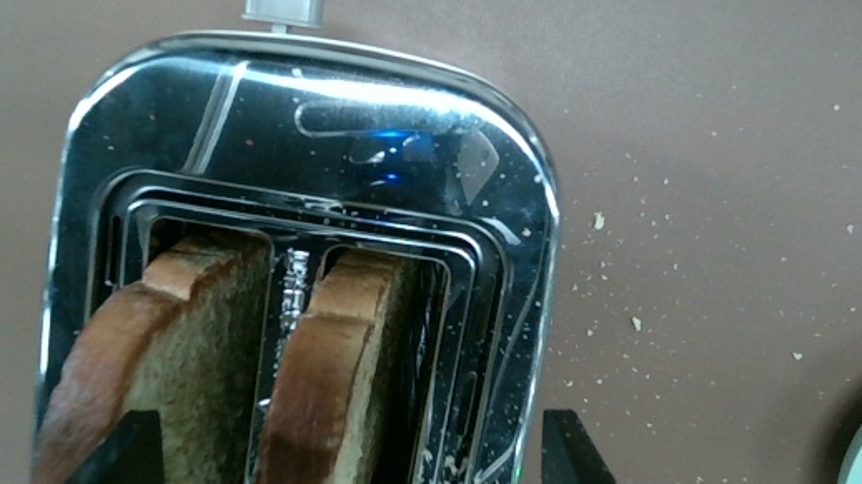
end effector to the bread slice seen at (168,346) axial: 7 millimeters
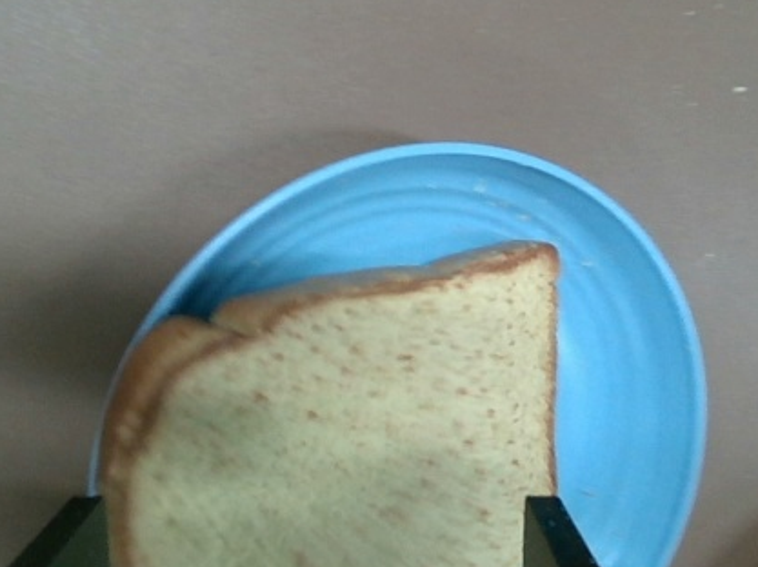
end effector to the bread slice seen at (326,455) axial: 23 millimeters
